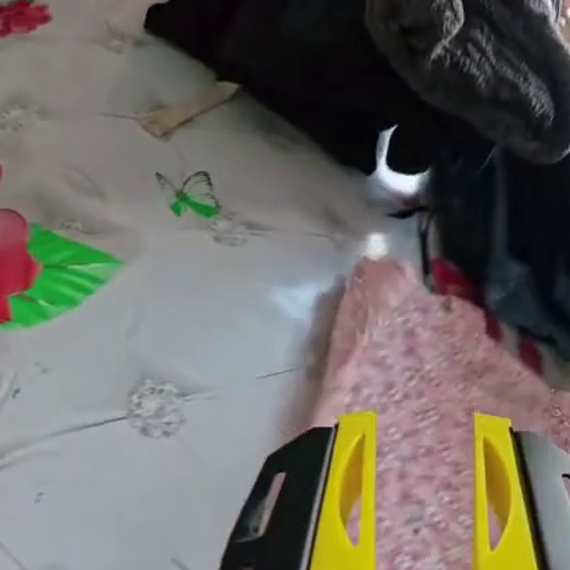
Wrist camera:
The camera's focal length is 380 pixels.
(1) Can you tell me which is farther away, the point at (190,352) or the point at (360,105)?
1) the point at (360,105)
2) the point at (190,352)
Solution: 1
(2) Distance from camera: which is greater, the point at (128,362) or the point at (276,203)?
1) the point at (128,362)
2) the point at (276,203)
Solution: 2
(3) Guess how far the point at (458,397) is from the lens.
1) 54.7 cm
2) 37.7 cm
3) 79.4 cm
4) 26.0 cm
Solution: 2
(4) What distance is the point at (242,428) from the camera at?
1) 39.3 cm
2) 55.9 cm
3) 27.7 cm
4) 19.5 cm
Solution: 3
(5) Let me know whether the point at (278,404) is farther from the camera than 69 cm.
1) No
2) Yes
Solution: 1
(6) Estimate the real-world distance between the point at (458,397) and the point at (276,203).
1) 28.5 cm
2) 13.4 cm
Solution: 1
